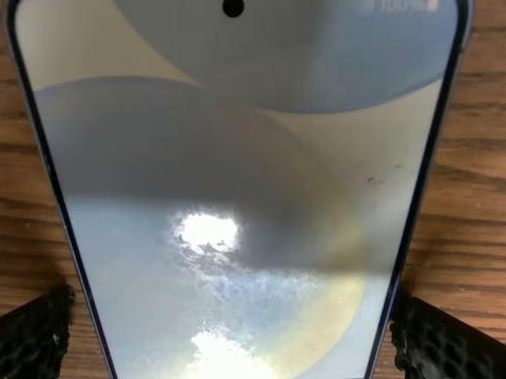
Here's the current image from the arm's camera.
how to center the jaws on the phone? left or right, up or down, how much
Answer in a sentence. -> Correction is 0.002 m to the right and 0.057 m up.
